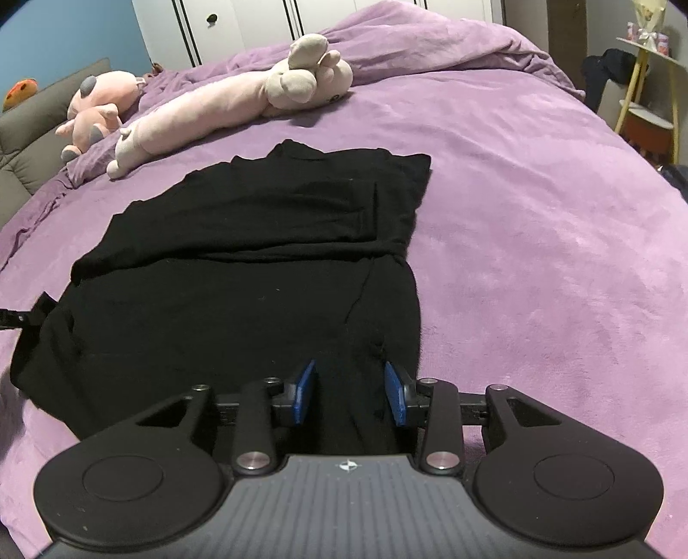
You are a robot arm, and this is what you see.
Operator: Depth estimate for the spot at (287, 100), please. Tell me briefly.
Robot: Relative to the camera, the spot at (287, 100) sits at a depth of 53.0 cm.
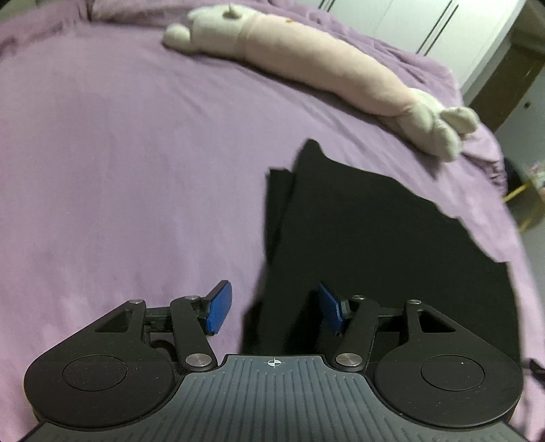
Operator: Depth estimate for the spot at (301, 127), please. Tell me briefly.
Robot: Relative to the camera, the spot at (301, 127) sits at a depth of 34.5 cm.
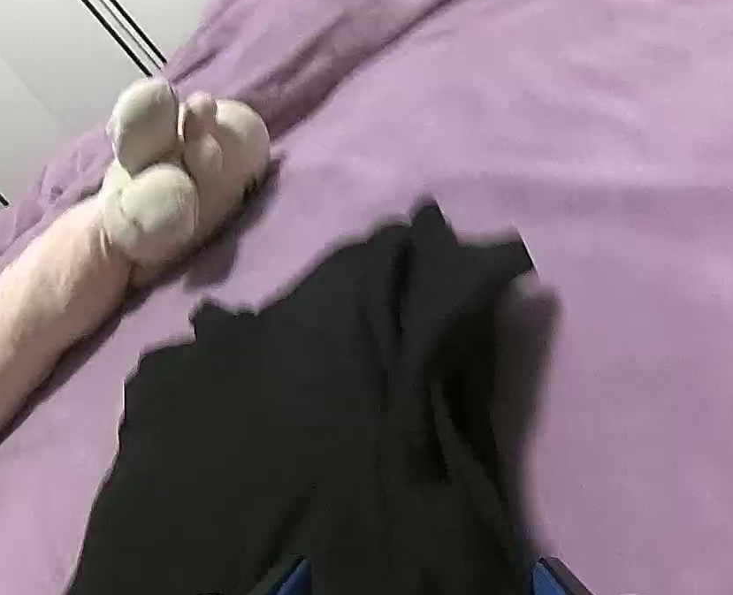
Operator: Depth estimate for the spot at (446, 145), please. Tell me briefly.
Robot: Relative to the camera, the spot at (446, 145) sits at a depth of 41.9 cm.
